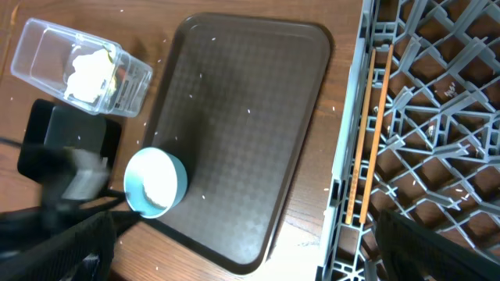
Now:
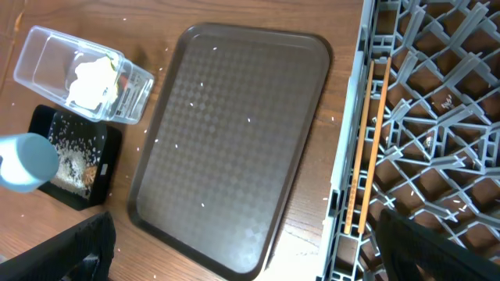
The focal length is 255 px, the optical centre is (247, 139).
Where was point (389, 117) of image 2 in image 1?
[391, 106]
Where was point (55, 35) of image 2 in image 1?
[51, 27]
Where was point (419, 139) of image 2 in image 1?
[421, 128]
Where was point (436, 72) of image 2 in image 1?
[439, 59]
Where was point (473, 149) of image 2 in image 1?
[476, 137]
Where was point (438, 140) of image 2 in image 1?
[441, 128]
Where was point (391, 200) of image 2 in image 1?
[392, 190]
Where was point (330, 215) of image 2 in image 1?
[331, 205]
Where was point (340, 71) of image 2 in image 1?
[340, 60]
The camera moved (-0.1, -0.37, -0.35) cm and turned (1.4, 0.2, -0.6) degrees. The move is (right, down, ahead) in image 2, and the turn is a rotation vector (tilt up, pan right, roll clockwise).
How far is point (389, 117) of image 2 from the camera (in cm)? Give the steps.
In image 1: (391, 106)
Lens distortion: small
With the camera's turn undone = (391, 106) rotated by (-1.4, -0.2, 0.6) degrees = (390, 114)
Shift in y = 114 - 117 = -3 px, too small to triangulate
Depth ≈ 33.8 cm
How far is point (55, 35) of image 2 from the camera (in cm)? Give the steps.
In image 1: (51, 27)
Lens distortion: small
With the camera's turn undone = (51, 27) rotated by (-1.4, -0.2, 0.6) degrees = (53, 32)
Shift in y = 32 - 35 = -3 px, too small to triangulate
Depth ≈ 57.6 cm
